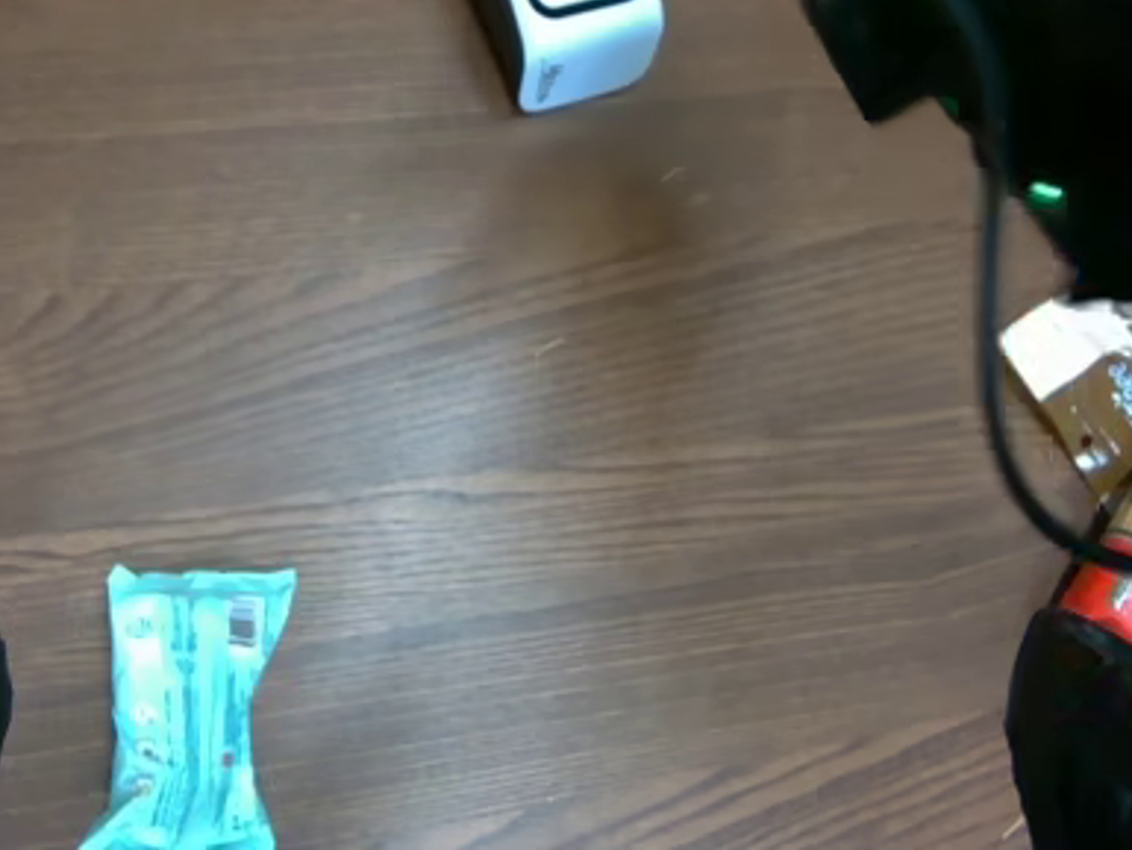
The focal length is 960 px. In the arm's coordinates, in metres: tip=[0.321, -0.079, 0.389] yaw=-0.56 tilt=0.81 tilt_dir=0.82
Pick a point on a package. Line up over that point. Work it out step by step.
Package: at (198, 625)
Spot straight below the gripper: (327, 654)
Gap right in the picture ~ -0.061 m
Gap up in the picture ~ 0.013 m
Picture right, in the arm's axes = (cos(yaw), sin(yaw)) = (cos(-0.56), sin(-0.56)) = (0.847, -0.531)
Picture up, in the arm's axes = (-sin(yaw), cos(yaw)) = (0.531, 0.847)
Move = gap right * picture right + gap up * picture up = -0.061 * (0.847, -0.531) + 0.013 * (0.531, 0.847) = (-0.045, 0.043) m
New position = tip + move = (0.321, -0.079) + (-0.045, 0.043) = (0.276, -0.036) m
Distance to move = sqrt((-0.045)**2 + 0.043**2) = 0.062 m
Already lined up (within 0.02 m)? 0.062 >= 0.02, so no
